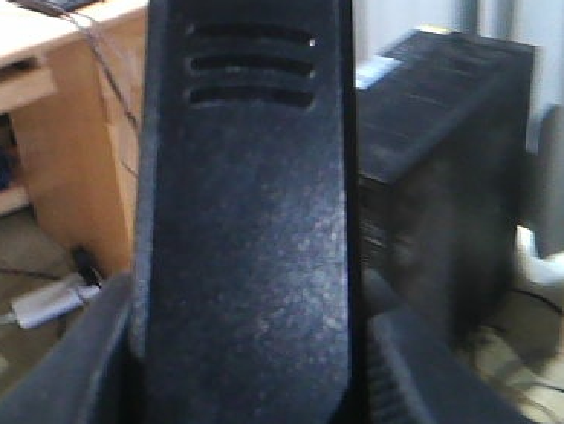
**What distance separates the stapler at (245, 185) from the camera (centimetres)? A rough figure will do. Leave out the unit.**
11

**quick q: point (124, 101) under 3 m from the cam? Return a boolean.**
true

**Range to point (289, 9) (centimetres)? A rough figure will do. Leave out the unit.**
12

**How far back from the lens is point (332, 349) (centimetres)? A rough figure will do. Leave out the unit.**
10

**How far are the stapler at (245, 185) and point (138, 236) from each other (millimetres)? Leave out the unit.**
17

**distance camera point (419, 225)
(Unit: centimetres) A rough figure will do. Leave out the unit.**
122

